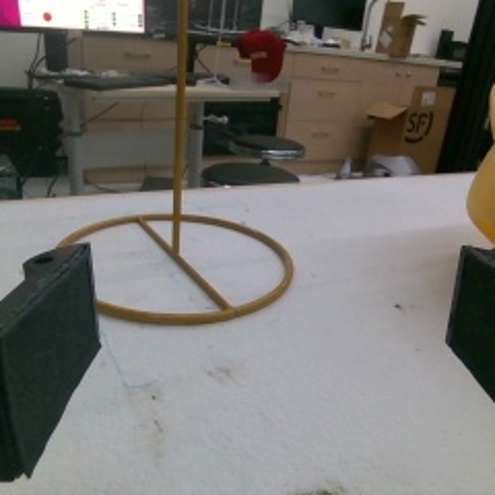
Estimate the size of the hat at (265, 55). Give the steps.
Actual span: about 19.3 cm
Opposite edges: (244, 34), (279, 69)
Span in the image = sqrt((279 - 244)^2 + (69 - 34)^2) = 49 px
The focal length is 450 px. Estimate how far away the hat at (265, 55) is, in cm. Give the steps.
Distance from the camera = focal length * actual span / span in the image = 450 * 19.3 / 49 = 177.2 cm
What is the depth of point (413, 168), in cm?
261.1
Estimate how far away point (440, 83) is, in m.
3.26
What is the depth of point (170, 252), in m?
0.31
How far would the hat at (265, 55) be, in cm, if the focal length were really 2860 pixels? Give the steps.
Distance from the camera = focal length * actual span / span in the image = 2860 * 19.3 / 49 = 1126.5 cm
